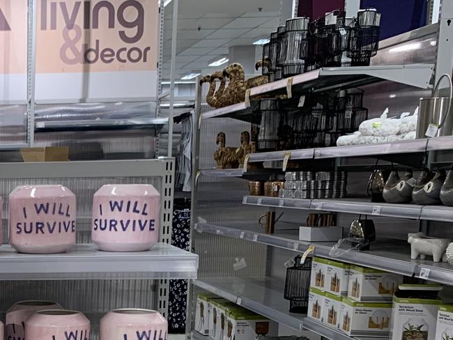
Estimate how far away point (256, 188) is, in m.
3.670
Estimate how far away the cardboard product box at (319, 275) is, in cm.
288.9
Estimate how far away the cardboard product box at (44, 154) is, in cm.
182.7
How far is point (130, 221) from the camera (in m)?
1.169
